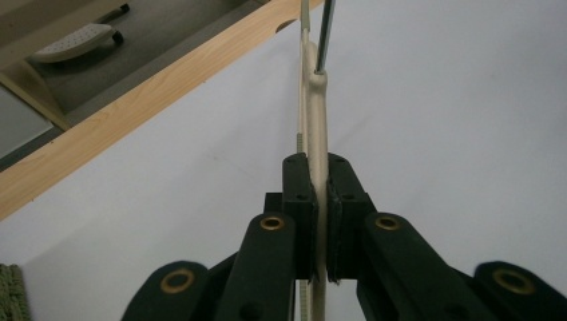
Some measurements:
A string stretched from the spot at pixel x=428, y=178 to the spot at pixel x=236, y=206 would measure 15.0 centimeters.
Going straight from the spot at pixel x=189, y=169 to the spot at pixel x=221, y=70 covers 12.9 centimeters.
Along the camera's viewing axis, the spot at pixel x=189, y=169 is 26.2 centimeters out.
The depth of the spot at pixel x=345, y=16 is 33.9 centimeters.
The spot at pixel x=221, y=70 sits 32.8 centimeters from the camera.
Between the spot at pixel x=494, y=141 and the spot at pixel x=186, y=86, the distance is 32.3 centimeters.
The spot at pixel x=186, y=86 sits 35.7 centimeters from the camera.
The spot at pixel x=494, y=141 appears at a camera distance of 22.3 centimeters.
